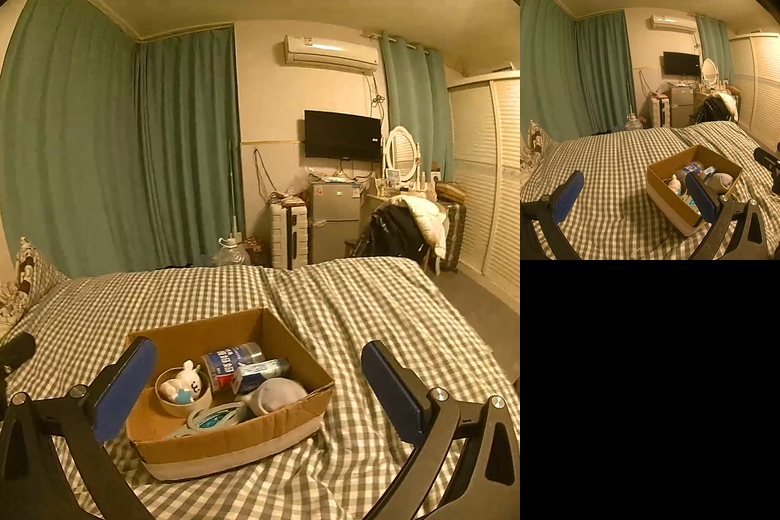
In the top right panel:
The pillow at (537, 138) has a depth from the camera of 39 centimeters.
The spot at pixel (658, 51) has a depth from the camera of 183 centimeters.
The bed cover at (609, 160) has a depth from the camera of 46 centimeters.
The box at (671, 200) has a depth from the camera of 21 centimeters.
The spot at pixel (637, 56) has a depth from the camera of 183 centimeters.
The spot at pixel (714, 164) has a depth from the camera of 34 centimeters.
